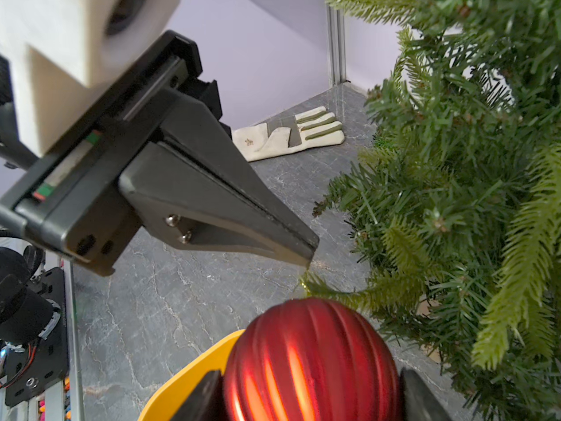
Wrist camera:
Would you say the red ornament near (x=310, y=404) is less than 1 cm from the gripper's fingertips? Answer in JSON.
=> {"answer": false}
